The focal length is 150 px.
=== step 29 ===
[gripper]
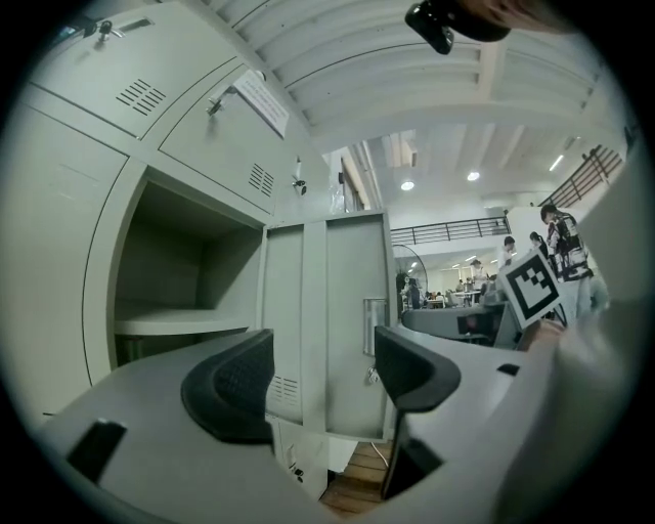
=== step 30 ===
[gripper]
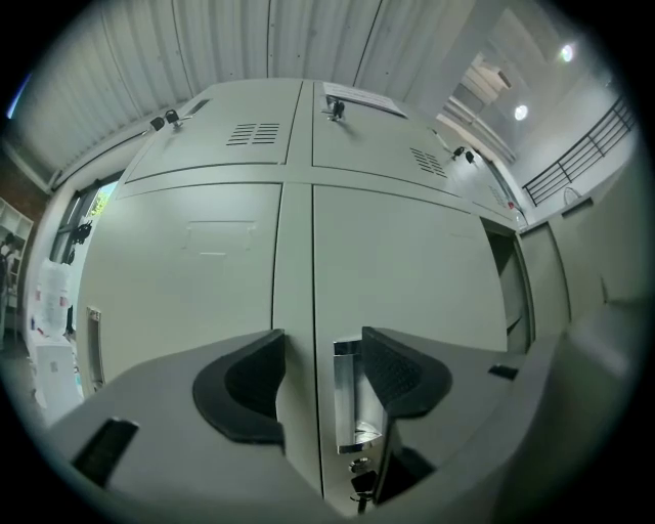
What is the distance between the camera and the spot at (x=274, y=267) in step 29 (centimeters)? 31
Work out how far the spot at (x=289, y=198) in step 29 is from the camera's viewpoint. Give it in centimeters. 41
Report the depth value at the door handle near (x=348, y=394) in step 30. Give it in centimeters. 10
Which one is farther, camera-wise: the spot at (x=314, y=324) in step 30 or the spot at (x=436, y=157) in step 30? spot at (x=436, y=157) in step 30
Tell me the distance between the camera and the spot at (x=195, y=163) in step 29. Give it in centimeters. 18
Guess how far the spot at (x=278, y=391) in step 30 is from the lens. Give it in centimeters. 9
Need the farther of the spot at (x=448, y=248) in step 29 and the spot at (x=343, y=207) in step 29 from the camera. spot at (x=448, y=248) in step 29
